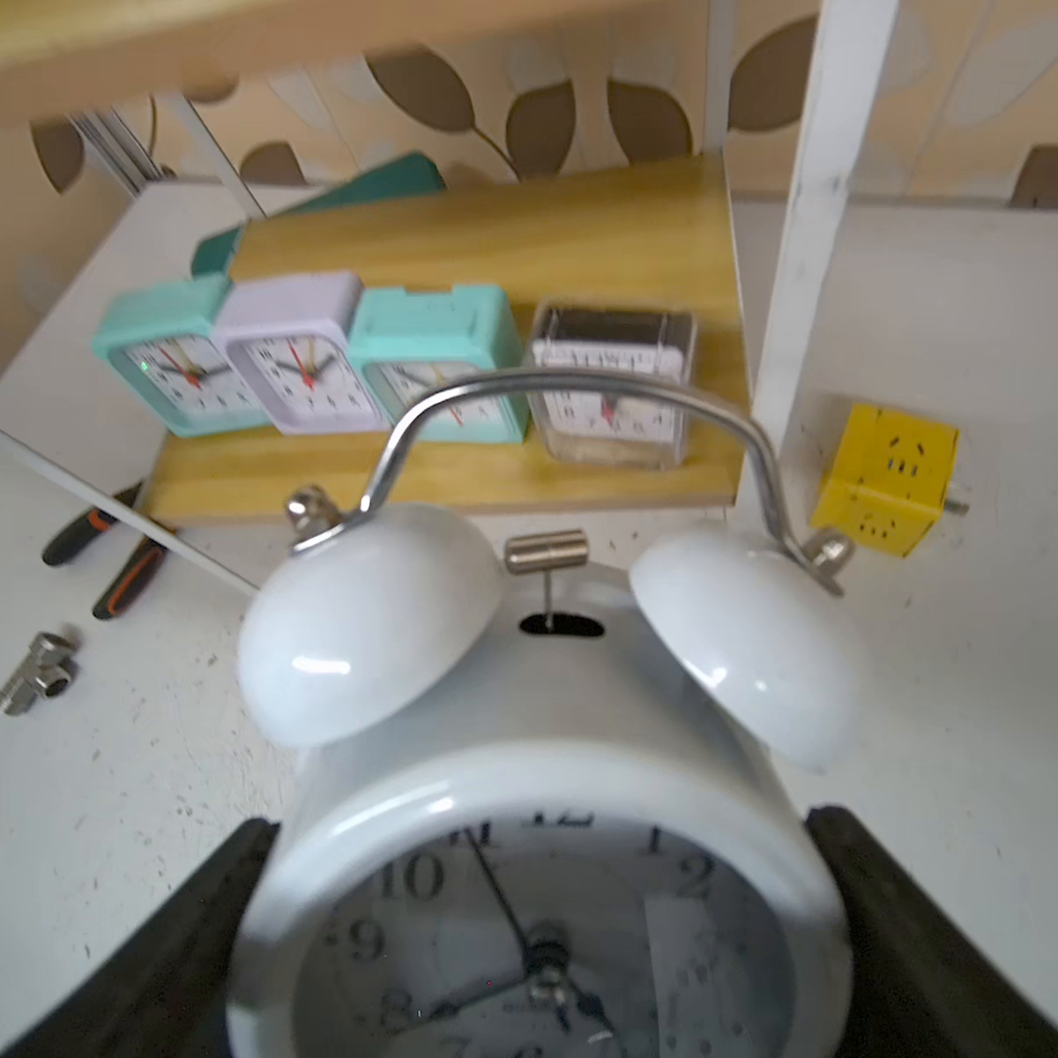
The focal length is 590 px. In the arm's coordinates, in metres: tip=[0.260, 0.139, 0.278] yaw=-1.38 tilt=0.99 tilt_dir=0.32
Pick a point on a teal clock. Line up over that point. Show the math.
Teal clock: pixel (153, 336)
Where the gripper would land: (628, 870)
Error right in the picture ≈ -0.177 m
Error up in the picture ≈ 0.181 m
Picture right, in the arm's axes = (cos(yaw), sin(yaw)) = (cos(-1.38), sin(-1.38)) = (0.190, -0.982)
Picture up, in the arm's axes = (-sin(yaw), cos(yaw)) = (0.982, 0.190)
Move = error right × picture right + error up × picture up = -0.177 × (0.190, -0.982) + 0.181 × (0.982, 0.190) = (0.144, 0.208) m
New position = tip + move = (0.260, 0.139) + (0.144, 0.208) = (0.404, 0.347) m
Distance to move = √(0.144² + 0.208²) = 0.253 m
Already lined up (within 0.02 m)? 0.253 ≥ 0.02, so no
